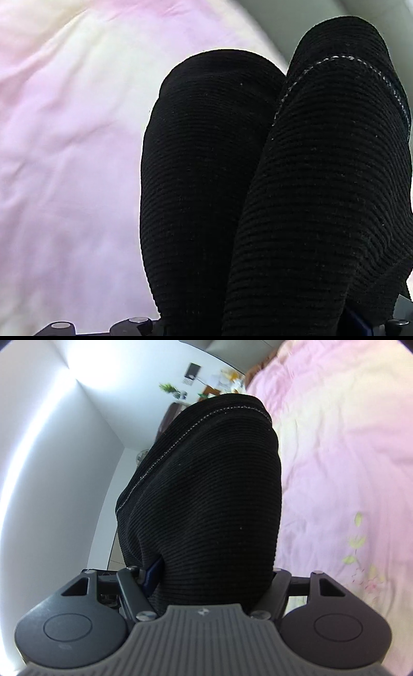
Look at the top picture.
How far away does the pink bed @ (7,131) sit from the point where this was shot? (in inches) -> Maybe 11.8 in.
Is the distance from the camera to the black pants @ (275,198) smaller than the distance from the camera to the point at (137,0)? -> Yes
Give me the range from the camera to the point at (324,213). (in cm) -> Maybe 8.7 cm.
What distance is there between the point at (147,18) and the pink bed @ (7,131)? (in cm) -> Straight line: 36.6 cm.
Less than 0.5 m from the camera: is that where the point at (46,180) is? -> Yes
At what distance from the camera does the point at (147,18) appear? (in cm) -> Somewhere near 57.8 cm.
